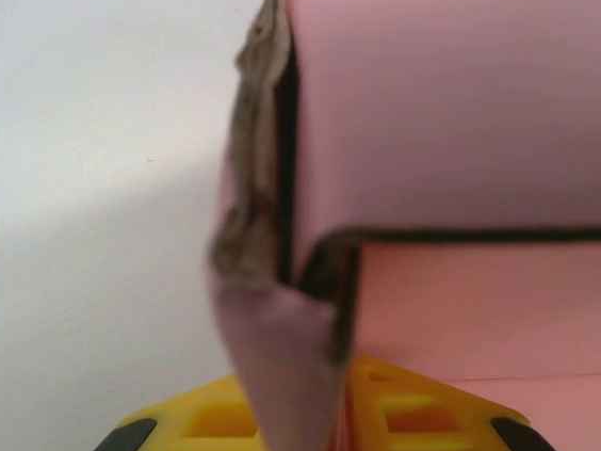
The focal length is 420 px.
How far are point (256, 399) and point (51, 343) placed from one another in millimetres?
84

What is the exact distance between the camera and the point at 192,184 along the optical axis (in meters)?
0.155

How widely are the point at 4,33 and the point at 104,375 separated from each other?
188 millimetres

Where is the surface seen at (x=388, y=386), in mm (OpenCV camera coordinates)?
(16, 29, 74)

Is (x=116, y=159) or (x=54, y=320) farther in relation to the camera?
(x=116, y=159)

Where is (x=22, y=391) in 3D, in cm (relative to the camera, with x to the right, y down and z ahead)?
(-7.7, 4.6, 11.7)

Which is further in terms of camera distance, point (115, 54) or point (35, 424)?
point (115, 54)

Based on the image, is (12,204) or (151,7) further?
(151,7)

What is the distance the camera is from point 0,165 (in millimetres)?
162

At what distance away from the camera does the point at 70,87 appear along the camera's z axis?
185 millimetres

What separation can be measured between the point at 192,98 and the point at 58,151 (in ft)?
0.189

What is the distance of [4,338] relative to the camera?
4.94 inches

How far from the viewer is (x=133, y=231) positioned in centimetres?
14.5

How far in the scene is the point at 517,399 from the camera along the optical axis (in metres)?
0.114

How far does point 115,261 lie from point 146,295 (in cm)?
1.7

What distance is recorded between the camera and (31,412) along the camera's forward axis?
0.114 m

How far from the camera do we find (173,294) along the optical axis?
5.20 inches
